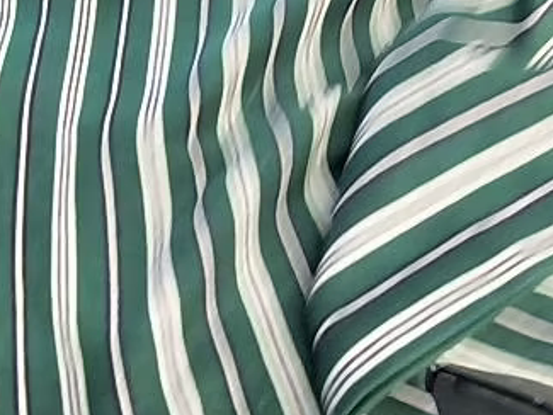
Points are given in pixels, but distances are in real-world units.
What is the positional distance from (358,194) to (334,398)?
0.08 m

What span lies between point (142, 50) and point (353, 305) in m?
0.15

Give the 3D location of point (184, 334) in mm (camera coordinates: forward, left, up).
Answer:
(177, 33, -44)

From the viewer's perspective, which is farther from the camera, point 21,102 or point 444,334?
point 21,102

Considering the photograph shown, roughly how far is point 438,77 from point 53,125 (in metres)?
0.16

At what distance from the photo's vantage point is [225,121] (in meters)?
0.23

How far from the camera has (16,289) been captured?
7.35 inches

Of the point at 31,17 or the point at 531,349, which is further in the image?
the point at 31,17

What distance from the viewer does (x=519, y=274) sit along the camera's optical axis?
6.78 inches

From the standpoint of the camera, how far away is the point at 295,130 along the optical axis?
219 mm

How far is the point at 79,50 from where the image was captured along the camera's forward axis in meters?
0.25

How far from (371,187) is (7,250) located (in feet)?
0.46

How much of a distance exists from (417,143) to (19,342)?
0.535ft

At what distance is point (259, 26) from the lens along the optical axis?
24.8 cm

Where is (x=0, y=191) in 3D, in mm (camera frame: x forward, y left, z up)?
(208, 112, 7)

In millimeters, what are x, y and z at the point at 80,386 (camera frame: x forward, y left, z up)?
(169, 69, -62)

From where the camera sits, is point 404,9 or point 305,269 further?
point 404,9

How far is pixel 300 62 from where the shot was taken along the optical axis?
0.24 metres

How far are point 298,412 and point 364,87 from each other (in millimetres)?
139

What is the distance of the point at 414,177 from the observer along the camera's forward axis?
0.639 ft

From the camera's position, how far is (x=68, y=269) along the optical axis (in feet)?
0.63
